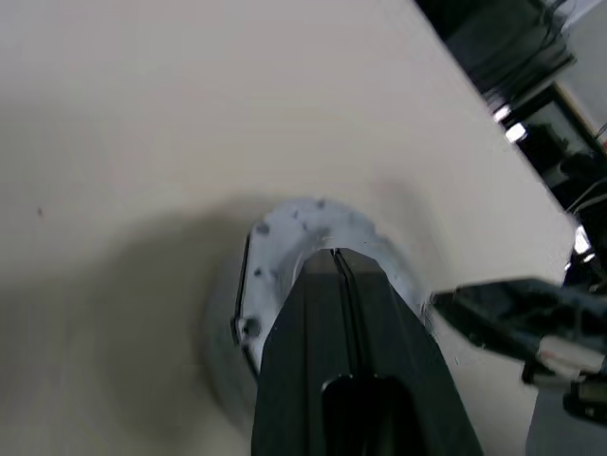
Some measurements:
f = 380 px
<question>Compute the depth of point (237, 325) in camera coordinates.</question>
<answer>about 10.5cm</answer>
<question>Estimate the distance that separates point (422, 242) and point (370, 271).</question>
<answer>about 19.0cm</answer>
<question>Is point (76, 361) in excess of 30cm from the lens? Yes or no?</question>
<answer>no</answer>
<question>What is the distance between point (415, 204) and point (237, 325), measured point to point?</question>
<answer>about 20.1cm</answer>
